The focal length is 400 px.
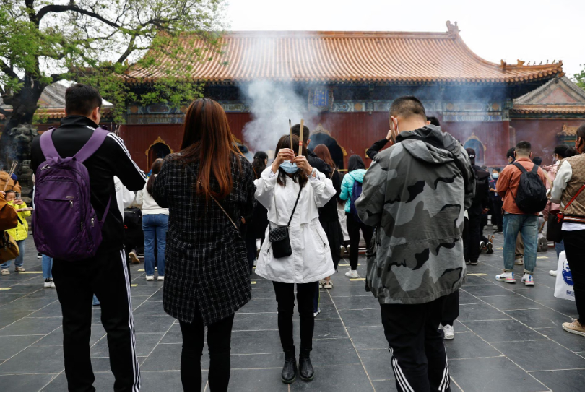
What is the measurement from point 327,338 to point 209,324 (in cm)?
179

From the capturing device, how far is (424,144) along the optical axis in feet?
6.21

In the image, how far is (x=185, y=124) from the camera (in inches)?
82.0

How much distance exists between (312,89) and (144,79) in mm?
5472

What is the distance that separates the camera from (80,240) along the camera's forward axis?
2.03 metres

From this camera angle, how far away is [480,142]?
47.8ft

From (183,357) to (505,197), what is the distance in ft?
15.0

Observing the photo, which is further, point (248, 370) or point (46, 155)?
point (248, 370)

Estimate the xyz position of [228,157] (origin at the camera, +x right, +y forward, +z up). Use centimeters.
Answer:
(-33, 208, 20)

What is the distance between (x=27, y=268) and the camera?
701cm

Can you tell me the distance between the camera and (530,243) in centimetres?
507

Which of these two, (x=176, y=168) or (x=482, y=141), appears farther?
(x=482, y=141)

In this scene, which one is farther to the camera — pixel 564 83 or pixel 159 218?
pixel 564 83

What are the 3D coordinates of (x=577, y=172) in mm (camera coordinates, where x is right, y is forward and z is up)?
(2502, 3521, 212)

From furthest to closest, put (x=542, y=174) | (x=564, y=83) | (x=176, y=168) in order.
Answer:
(x=564, y=83) → (x=542, y=174) → (x=176, y=168)

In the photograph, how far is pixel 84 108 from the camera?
228 cm

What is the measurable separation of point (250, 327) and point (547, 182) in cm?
491

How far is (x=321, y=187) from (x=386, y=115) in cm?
1218

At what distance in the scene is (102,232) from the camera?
216cm

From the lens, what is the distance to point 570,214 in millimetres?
3514

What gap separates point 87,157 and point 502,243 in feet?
29.3

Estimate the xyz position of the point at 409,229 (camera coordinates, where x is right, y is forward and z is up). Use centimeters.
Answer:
(55, 188, -15)

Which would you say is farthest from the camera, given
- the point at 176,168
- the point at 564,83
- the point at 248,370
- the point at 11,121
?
the point at 564,83
